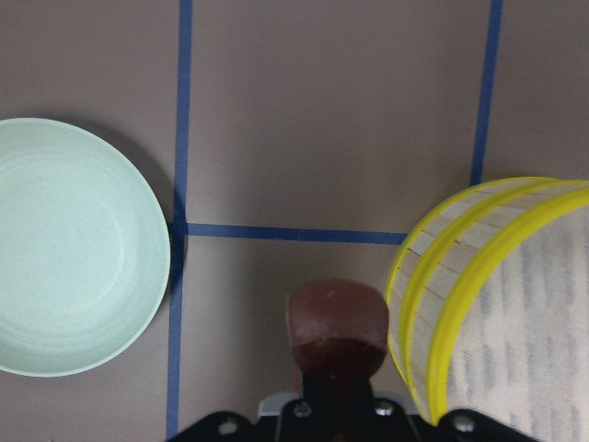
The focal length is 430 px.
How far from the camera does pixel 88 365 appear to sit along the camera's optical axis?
1.102ft

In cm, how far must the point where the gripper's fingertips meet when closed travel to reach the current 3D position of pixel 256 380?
22.7

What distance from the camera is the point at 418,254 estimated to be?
317 millimetres

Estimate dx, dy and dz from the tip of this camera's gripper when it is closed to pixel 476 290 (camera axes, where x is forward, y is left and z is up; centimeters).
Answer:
(7.2, -8.5, 2.0)

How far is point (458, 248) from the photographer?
0.875 feet

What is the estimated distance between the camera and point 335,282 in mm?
138

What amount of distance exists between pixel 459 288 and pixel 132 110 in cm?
27.2

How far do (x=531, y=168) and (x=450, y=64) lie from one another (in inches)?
4.29

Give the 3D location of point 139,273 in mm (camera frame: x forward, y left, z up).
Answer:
(346, 129, -44)

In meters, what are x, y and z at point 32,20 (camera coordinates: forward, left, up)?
(0.326, 0.205, 0.154)

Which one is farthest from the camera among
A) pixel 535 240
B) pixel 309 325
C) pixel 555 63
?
pixel 555 63

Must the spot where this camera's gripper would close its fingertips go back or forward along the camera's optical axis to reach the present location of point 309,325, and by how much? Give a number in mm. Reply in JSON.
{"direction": "back", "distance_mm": 32}

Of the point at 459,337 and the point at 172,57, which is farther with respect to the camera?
the point at 172,57

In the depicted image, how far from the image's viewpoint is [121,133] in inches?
13.31

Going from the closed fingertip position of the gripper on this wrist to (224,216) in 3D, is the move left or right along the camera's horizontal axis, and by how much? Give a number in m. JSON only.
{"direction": "left", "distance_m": 0.073}

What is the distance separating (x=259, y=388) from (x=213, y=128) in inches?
8.77

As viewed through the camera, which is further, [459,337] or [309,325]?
[459,337]

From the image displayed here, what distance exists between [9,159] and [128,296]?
14.1 cm

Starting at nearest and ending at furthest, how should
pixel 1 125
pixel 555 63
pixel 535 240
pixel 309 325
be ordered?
pixel 309 325
pixel 535 240
pixel 1 125
pixel 555 63

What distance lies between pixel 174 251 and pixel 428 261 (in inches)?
7.88

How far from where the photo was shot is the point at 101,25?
1.076 ft

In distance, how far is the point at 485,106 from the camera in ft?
1.135

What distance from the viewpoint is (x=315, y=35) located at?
0.335 meters

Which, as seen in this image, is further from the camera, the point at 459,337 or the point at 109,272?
the point at 109,272

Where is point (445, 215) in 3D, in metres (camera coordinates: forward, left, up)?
(0.324, -0.112, 0.004)

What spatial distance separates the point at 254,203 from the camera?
1.144ft

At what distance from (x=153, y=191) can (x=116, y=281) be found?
0.262 ft
